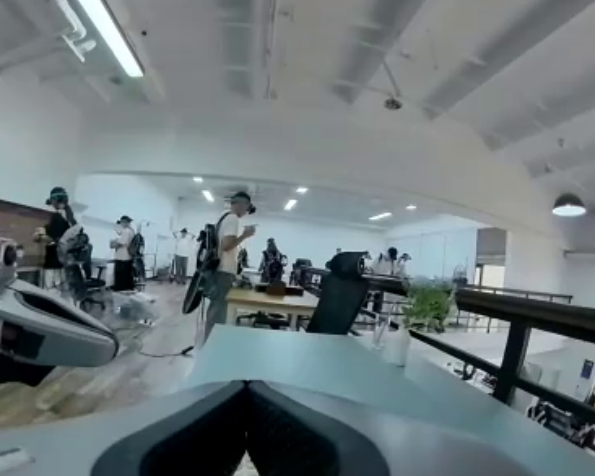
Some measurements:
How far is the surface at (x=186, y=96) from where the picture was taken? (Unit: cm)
316.4 cm.
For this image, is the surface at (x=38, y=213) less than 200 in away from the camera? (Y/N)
Y.
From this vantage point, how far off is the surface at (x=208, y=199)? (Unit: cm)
465.2 cm.
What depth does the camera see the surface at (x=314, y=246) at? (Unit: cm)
512.7 cm.
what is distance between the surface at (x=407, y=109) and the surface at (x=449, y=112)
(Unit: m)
0.657 m.
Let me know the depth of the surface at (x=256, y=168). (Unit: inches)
128.5 in.
